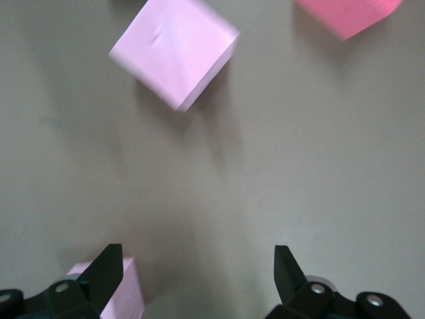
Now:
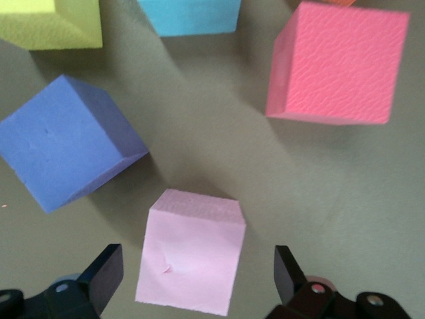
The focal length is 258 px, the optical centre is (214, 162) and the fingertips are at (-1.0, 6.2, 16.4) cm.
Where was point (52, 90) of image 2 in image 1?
out of view
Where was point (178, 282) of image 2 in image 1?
[159, 51]
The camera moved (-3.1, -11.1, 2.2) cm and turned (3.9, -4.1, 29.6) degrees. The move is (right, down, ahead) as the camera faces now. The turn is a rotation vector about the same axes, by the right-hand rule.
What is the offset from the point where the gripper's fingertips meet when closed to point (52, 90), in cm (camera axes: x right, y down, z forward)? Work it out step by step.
Same point in image 1: out of view, so can't triangulate
Depth by eye ~ 14.7 cm
Right of the camera = (x - centre x) * depth / focal length = (52 - 214) * 14.7 / 258 = -9.2 cm
Down from the camera = (y - centre y) * depth / focal length = (90 - 162) * 14.7 / 258 = -4.1 cm
Offset = (right, down, depth) - fingertips = (-9.2, -4.1, 14.7) - (-1.0, 6.2, 16.4) = (-8.2, -10.3, -1.7) cm
Between the fingers? no
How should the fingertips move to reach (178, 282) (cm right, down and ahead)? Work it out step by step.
Same point in image 1: (159, 51)
Lens distortion: small
With the camera's turn undone = (159, 51) rotated by (-3.9, 4.1, -29.6) degrees = (137, 107)
Shift in y = 107 - 282 = -175 px
Pixels from centre = 107 - 162 = -55 px
Depth = (focal length * move down - pixels from centre * move ahead) / shift = (258 * (-11.1) - (-55) * 2.2) / (-175) = (-2863.8 - (-121)) / (-175) = -2742.8 / (-175) = 15.7 cm
Right of the camera = (x - centre x) * depth / focal length = (178 - 214) * 15.7 / 258 = -2.2 cm
Down from the camera = (y - centre y) * depth / focal length = (282 - 162) * 15.7 / 258 = 7.3 cm
Offset = (right, down, depth) - fingertips = (-2.2, 7.3, 15.7) - (-1.0, 6.2, 16.4) = (-1.2, 1.1, -0.7) cm
Between the fingers? maybe
